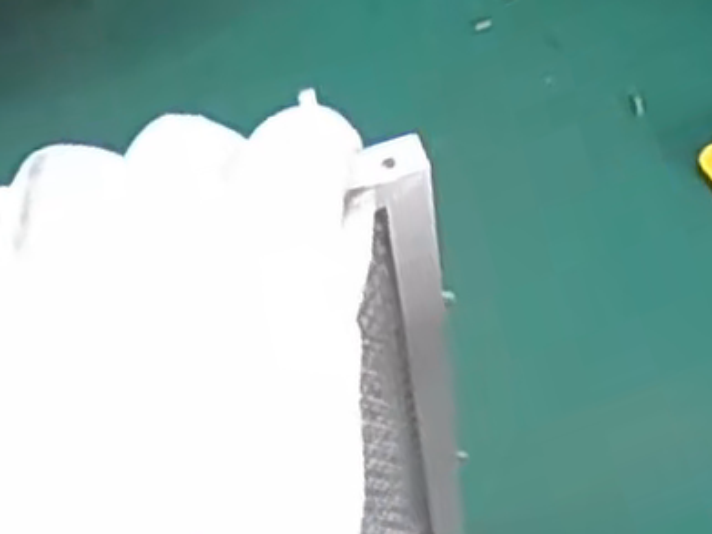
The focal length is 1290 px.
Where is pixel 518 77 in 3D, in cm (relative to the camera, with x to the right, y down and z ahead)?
(7.8, -9.1, 61.2)

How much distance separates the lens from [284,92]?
634 mm

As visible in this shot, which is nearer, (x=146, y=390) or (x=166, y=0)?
(x=146, y=390)

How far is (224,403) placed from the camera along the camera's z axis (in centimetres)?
27.4

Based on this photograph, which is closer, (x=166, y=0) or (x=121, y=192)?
(x=121, y=192)

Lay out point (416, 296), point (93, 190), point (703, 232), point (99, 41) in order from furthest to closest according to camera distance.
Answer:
point (99, 41) > point (703, 232) > point (416, 296) > point (93, 190)

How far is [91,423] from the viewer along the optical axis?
0.268 meters

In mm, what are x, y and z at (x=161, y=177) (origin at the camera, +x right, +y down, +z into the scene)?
(-40, -19, 269)

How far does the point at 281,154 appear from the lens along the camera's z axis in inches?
10.81

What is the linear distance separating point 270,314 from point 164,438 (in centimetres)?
3.3

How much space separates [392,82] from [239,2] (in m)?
0.098

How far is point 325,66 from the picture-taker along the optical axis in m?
0.637

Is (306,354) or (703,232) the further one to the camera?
(703,232)

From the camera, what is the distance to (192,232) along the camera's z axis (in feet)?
0.887

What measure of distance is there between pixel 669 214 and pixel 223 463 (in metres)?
0.348

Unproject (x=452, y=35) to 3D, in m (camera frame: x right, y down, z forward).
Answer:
(0.047, -0.113, 0.626)

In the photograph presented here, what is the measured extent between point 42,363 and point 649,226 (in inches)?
14.54

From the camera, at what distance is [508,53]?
24.36 inches

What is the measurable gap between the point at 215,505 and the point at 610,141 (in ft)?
1.186

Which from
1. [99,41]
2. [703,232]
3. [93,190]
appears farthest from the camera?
[99,41]

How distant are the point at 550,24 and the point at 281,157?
1.249 feet

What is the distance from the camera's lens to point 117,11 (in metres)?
0.669

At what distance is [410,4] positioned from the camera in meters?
0.639
